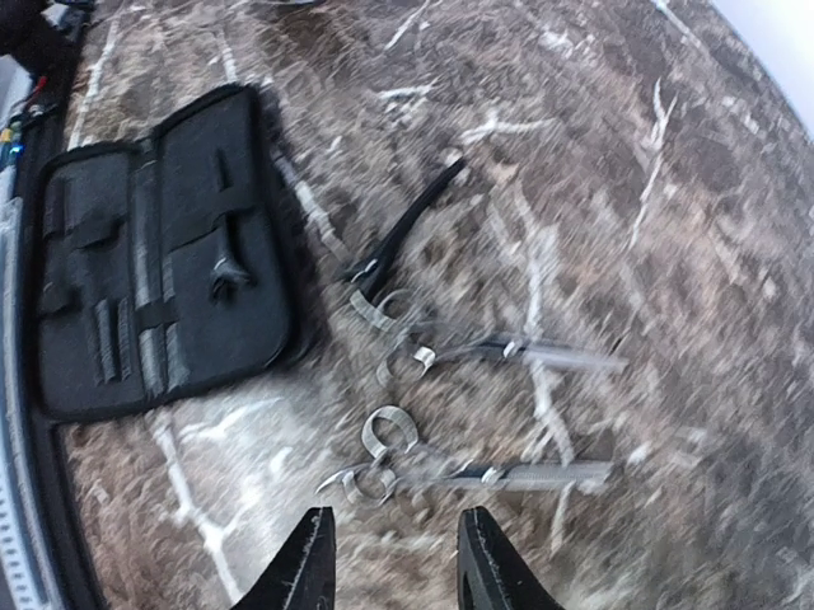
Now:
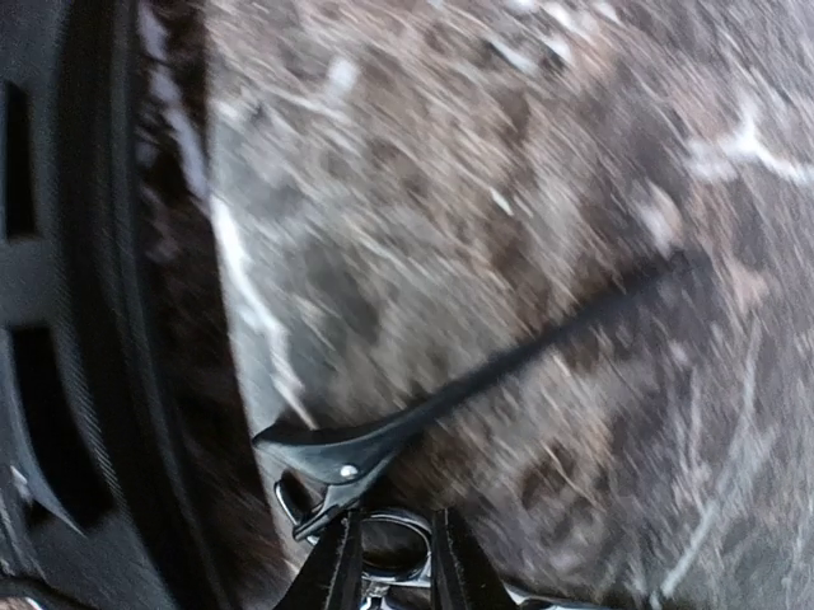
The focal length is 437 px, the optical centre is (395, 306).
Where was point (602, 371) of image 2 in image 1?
[444, 208]
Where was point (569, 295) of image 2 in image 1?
[423, 187]
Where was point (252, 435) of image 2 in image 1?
[315, 256]
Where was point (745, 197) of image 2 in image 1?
[495, 141]
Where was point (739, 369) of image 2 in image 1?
[513, 200]
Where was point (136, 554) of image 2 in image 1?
[265, 295]
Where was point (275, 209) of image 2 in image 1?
[320, 181]
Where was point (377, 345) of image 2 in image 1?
[359, 214]
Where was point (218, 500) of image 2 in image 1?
[300, 290]
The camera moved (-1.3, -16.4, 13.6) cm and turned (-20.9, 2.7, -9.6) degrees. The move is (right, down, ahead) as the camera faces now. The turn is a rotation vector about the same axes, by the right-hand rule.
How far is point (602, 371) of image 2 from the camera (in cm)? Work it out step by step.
Match in image 1: (444, 208)
Lens distortion: too large to triangulate
Depth ≈ 9.6 cm
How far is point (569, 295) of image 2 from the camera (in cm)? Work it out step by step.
Match in image 1: (423, 187)
Lens distortion: too large to triangulate
Depth ≈ 9.4 cm
